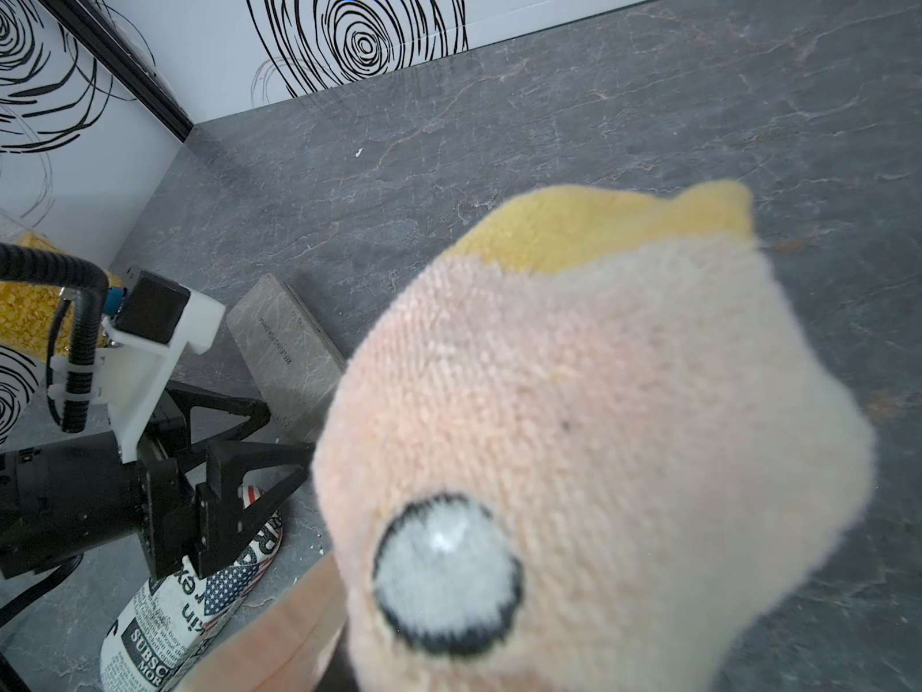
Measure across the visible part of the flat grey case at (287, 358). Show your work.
Real span ~ 7.8 cm
Endpoints: (251, 376), (329, 338)
Apparent span = sqrt((329 - 251)**2 + (376 - 338)**2) = 87 px
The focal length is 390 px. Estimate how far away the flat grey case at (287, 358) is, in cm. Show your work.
Depth = focal length * real span / apparent span = 390 * 7.8 / 87 = 35.0 cm
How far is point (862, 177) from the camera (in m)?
0.242
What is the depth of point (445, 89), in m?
0.451
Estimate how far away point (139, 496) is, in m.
0.208
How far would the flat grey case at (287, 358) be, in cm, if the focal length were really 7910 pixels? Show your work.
Depth = focal length * real span / apparent span = 7910 * 7.8 / 87 = 709.2 cm
